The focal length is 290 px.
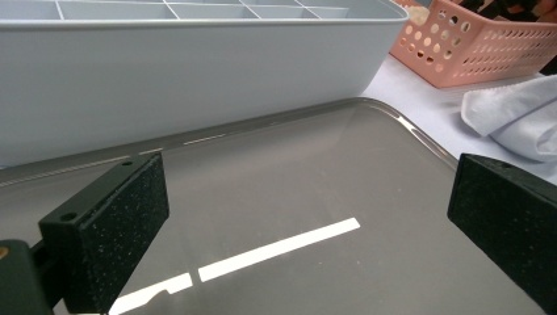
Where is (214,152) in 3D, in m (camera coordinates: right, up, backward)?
(-0.040, 0.003, -0.181)

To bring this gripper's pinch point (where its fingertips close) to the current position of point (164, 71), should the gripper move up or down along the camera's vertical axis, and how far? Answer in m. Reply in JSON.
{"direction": "up", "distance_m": 0.046}

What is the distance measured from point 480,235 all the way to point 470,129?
10.03 inches

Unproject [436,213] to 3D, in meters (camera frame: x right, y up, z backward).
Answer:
(0.106, -0.037, -0.190)

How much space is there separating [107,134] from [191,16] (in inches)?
4.29

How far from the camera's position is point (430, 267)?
159 millimetres

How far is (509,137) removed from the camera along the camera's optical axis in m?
0.266

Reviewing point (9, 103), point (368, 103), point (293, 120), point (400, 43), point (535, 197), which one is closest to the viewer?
point (535, 197)

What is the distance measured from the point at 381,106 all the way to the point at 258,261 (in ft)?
0.633

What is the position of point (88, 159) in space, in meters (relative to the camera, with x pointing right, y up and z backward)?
(-0.104, -0.001, -0.156)

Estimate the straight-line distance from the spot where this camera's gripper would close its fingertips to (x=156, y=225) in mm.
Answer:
56

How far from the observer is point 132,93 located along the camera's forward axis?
146mm

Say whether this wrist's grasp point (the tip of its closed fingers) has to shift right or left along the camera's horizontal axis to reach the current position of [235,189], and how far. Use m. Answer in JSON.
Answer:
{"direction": "left", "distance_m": 0.035}

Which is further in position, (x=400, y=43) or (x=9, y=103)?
(x=400, y=43)

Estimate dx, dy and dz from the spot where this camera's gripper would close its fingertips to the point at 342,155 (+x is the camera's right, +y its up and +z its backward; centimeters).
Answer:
(3.7, 0.3, -9.7)

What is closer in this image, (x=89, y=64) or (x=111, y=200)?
(x=111, y=200)

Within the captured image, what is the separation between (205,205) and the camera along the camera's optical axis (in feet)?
0.507

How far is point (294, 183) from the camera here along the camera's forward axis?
180 millimetres

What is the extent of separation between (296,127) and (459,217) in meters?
0.142

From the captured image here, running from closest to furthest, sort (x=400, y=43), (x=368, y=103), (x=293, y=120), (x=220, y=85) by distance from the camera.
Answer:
(x=220, y=85) < (x=293, y=120) < (x=368, y=103) < (x=400, y=43)

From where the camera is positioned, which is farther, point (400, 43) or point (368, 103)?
point (400, 43)

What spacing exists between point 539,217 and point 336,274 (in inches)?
3.79

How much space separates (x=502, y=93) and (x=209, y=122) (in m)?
0.271

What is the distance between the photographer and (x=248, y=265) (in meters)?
0.137

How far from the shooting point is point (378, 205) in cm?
18.3

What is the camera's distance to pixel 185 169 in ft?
0.549

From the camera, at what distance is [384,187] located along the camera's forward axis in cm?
19.6
